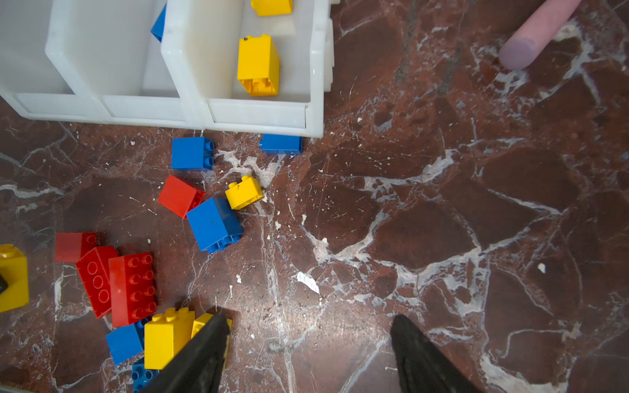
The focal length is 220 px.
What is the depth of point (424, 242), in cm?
20.6
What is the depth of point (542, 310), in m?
0.186
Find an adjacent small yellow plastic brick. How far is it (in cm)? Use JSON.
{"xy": [258, 58], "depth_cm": 20.9}
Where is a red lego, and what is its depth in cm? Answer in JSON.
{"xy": [134, 305], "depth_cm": 22.7}
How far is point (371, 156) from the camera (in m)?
0.220
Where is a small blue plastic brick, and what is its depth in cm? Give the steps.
Position in the image: (217, 230)
Opposite edges: (204, 202), (225, 248)
Apparent size = sqrt((225 - 204)^2 + (248 - 202)^2) = 51 px
Actual size ≈ 4.6 cm
Distance = focal length * actual size / apparent size = 220 * 4.6 / 51 = 19.8 cm
